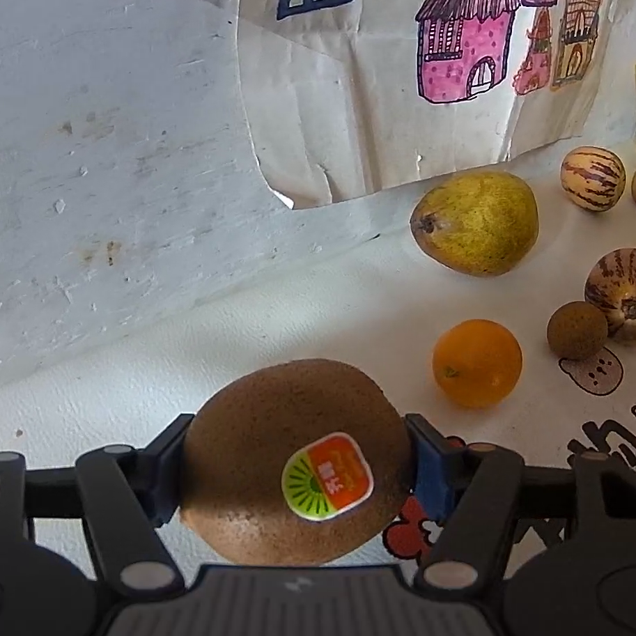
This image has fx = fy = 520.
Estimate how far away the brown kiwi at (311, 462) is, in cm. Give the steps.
Actual size ≈ 5.4 cm
Endpoints: (182, 462), (412, 462)
Size in pixels = 412 − 182 = 230 px
Distance from the camera = focal length × actual size ÷ size in pixels = 520 × 5.4 ÷ 230 = 12.2 cm
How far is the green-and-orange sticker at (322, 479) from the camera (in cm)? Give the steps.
Actual size ≈ 1.9 cm
Endpoints: (285, 498), (364, 459)
Size in pixels = √((364 − 285)² + (498 − 459)²) = 88 px
Distance from the camera = focal length × actual size ÷ size in pixels = 520 × 1.9 ÷ 88 = 11.2 cm
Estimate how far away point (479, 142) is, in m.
0.273
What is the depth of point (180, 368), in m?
0.191
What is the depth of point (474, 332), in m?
0.183
